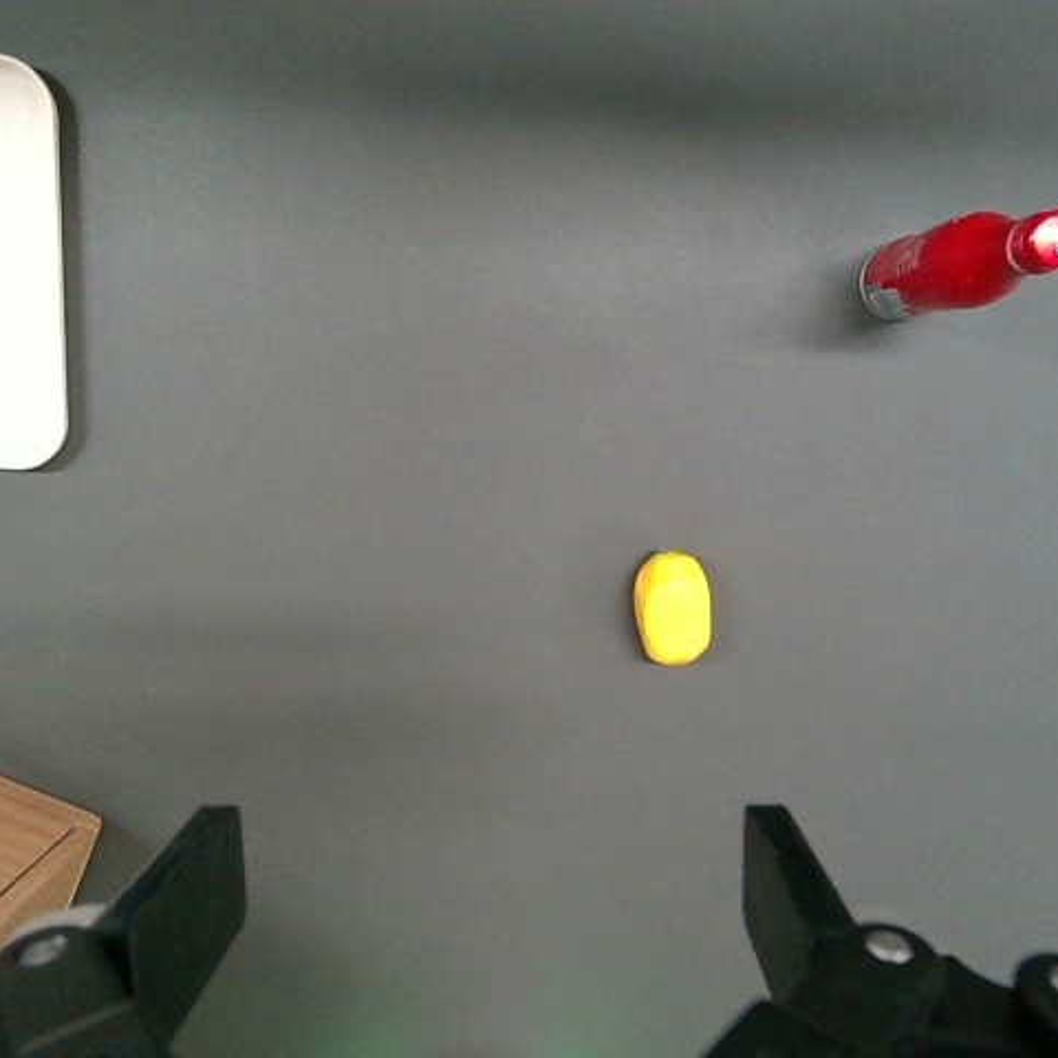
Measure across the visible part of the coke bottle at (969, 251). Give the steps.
Physical size ≈ 5.3 cm
Edges: (958, 217), (988, 305)
Size in the image = √((988 - 958)² + (305 - 217)²) = 93 px
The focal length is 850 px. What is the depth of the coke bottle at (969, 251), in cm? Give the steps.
Distance from the camera = focal length · physical size / size in the image = 850 · 5.3 / 93 = 48.4 cm
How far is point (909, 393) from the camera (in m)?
0.588
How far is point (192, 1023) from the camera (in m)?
0.664
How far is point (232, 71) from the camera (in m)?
0.545
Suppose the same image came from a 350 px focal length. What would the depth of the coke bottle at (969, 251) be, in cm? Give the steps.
Distance from the camera = focal length · physical size / size in the image = 350 · 5.3 / 93 = 19.9 cm
